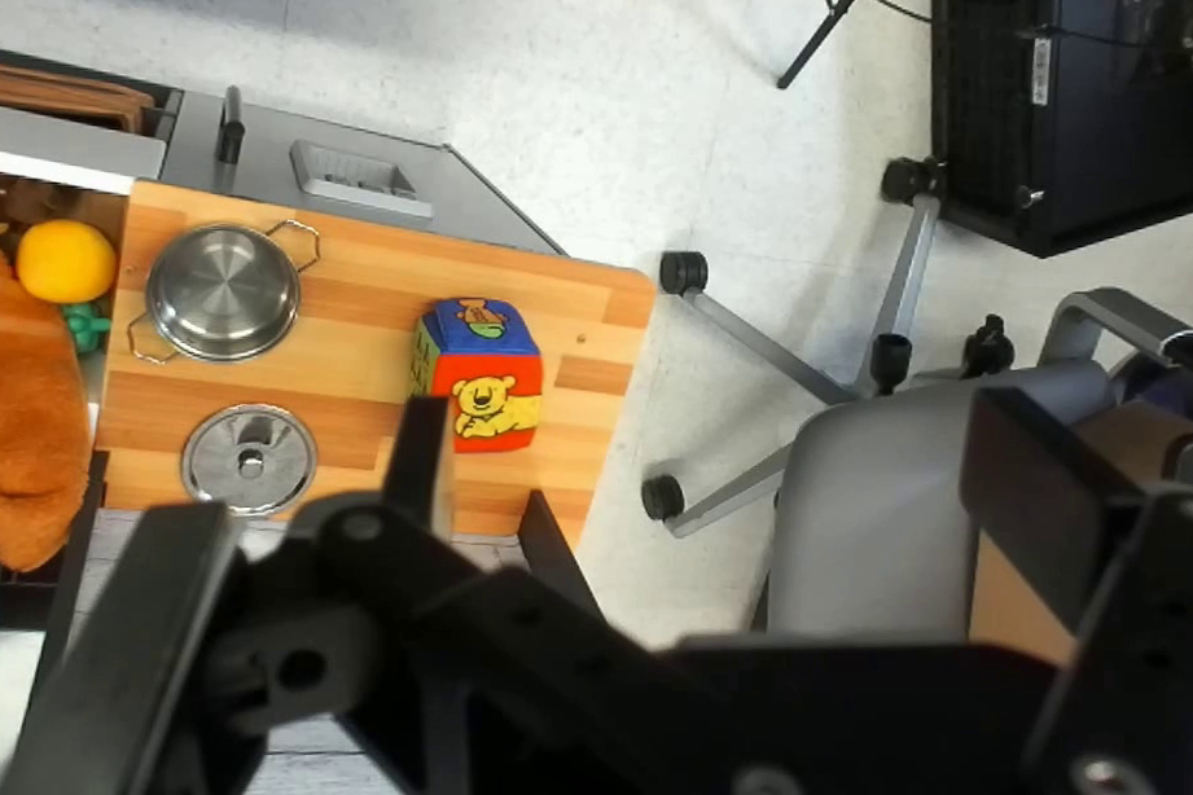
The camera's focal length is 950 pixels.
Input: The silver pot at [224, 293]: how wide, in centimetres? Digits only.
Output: 9.7
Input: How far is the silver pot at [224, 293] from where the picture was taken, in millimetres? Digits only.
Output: 629
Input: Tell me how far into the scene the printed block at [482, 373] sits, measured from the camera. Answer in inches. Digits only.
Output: 24.6
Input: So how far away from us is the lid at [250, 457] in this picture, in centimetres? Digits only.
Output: 70.9
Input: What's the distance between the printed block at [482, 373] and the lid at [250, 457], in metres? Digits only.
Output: 0.210
